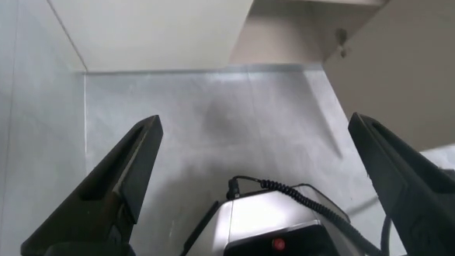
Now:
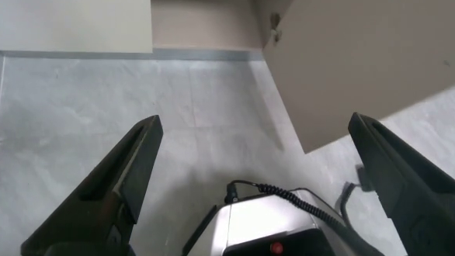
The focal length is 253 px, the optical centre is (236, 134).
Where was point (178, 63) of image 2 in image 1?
[240, 75]
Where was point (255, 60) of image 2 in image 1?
[309, 70]
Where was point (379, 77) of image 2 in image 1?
out of view
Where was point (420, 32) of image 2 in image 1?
out of view
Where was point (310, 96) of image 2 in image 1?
[383, 112]
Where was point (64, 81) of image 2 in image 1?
[139, 97]
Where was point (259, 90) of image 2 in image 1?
[314, 100]
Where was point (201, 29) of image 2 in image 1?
[267, 44]
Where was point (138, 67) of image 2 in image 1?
[204, 81]
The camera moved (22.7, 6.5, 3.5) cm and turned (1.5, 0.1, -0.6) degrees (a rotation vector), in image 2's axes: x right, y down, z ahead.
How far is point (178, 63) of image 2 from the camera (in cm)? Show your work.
Match in image 1: (240, 75)
Lens distortion: small
Without the rotation = (240, 75) rotated by (-1.5, -0.1, 0.6) degrees = (240, 82)
Parallax in x = 240 - 178 = 62 px
Pixels from centre = 240 - 236 = 4 px
Depth = (focal length * move right - pixels from centre * move ahead) / parallax = (253 * 22.7 - 4 * 3.5) / 62 = (5743.1 - 14) / 62 = 5729.1 / 62 = 92.4 cm
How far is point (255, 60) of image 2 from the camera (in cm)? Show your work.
Match in image 1: (309, 70)
Lens distortion: small
Without the rotation = (309, 70) rotated by (-1.5, -0.1, 0.6) degrees = (309, 78)
Parallax in x = 309 - 255 = 54 px
Pixels from centre = 309 - 236 = 73 px
Depth = (focal length * move right - pixels from centre * move ahead) / parallax = (253 * 22.7 - 73 * 3.5) / 54 = (5743.1 - 255.5) / 54 = 5487.6 / 54 = 101.6 cm
